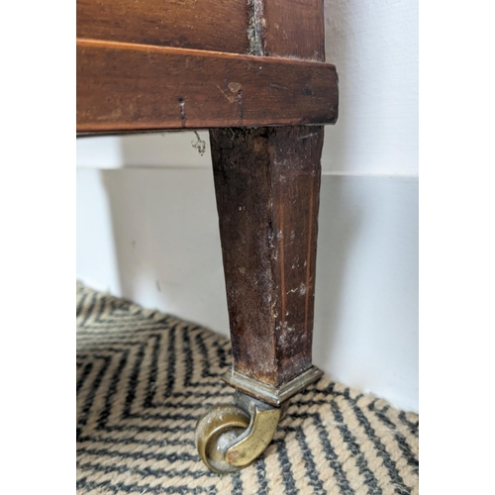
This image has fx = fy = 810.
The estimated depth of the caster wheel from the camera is 39.7 centimeters.
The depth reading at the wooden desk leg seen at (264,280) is 37.2 centimeters.
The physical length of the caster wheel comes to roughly 3.2 centimeters.
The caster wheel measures 2.0 centimeters across.
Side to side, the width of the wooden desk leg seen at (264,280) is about 4.0 centimeters.
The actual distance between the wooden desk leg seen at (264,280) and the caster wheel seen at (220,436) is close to 8.4 centimeters.
